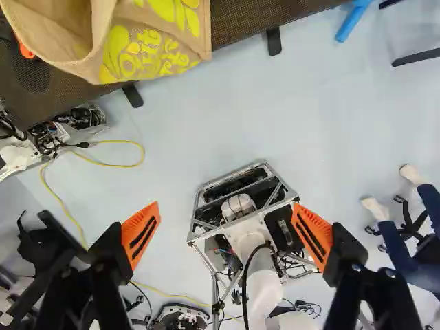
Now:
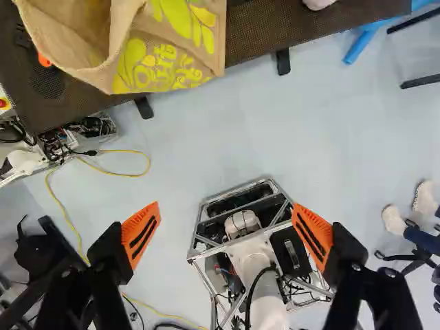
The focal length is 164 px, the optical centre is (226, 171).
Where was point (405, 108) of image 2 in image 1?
[397, 87]
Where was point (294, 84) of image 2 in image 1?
[286, 64]
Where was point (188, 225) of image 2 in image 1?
[187, 211]
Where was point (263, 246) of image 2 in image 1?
[258, 226]
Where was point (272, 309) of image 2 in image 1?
[267, 281]
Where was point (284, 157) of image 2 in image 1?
[278, 141]
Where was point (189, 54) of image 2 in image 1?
[174, 39]
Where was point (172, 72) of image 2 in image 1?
[158, 58]
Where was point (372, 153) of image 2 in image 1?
[363, 133]
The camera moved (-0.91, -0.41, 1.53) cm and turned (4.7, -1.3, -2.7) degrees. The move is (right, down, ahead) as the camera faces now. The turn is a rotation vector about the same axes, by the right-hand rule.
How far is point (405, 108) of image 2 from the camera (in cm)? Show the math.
Same point in image 1: (397, 87)
Lens distortion: too large to triangulate
Estimated depth ≈ 106.3 cm
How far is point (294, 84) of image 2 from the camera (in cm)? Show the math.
Same point in image 1: (286, 64)
Lens distortion: small
With the camera's turn undone = (286, 64) rotated by (-4.7, 1.3, 2.7) degrees = (292, 84)
Shift in x = 292 - 294 = -2 px, too small to triangulate
Estimated depth ≈ 100.9 cm
